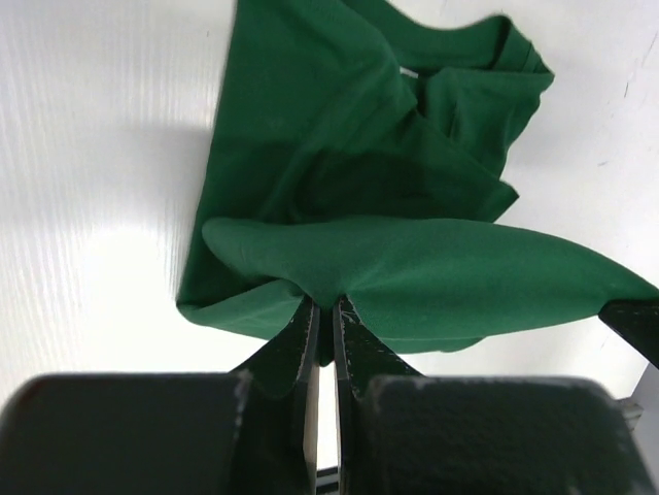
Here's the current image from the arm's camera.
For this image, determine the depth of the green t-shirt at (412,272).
Estimated at 6.8 inches.
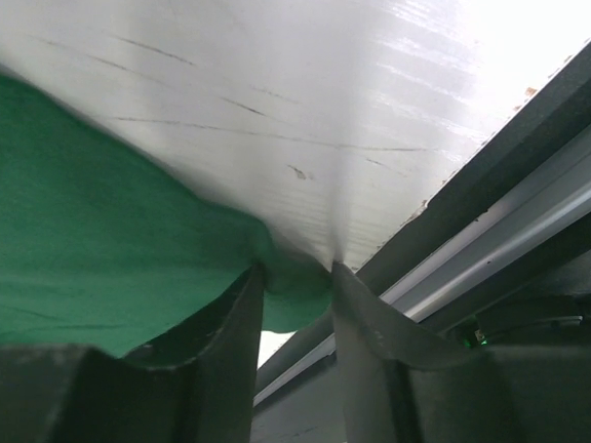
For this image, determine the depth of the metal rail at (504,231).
Estimated at 5.4 inches.
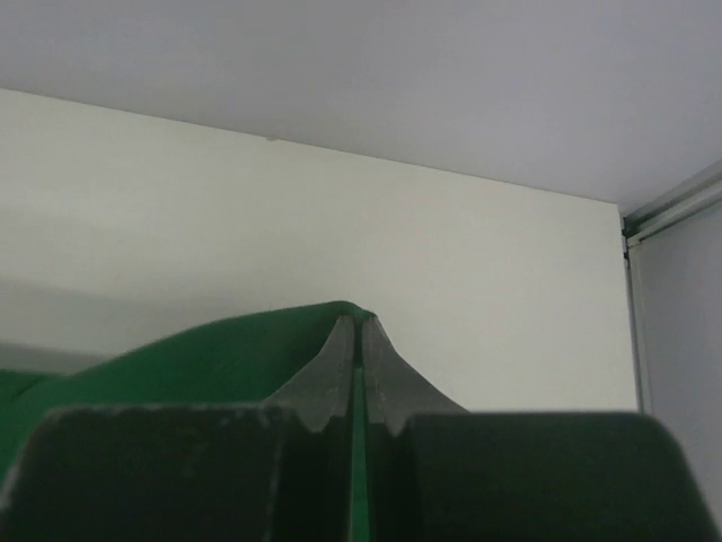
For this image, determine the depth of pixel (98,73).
Estimated at 15.7 inches.
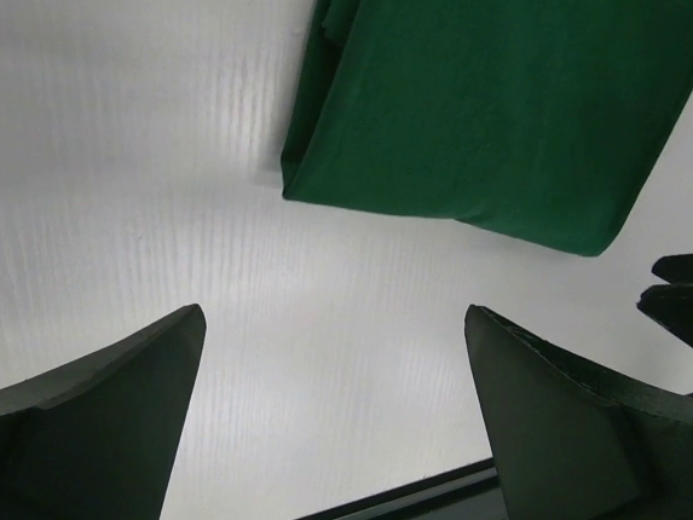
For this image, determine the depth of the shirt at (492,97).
Estimated at 8.6 inches.
